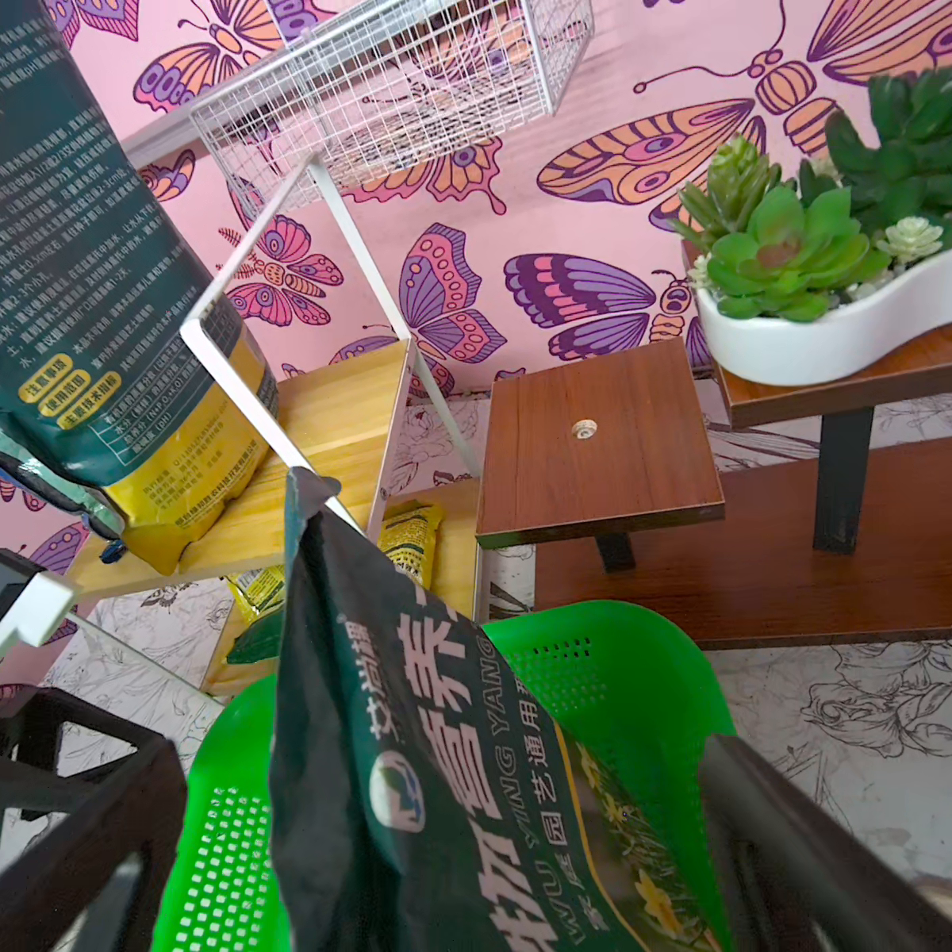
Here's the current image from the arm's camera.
**Which direction along the image's vertical axis must the gripper shift to point at the large dark green fertilizer bag at (x=454, y=827)?**
Down.

**Does the green perforated basket at (x=612, y=669) appear on the right-hand side relative to the gripper? Answer yes or no.**
Yes.

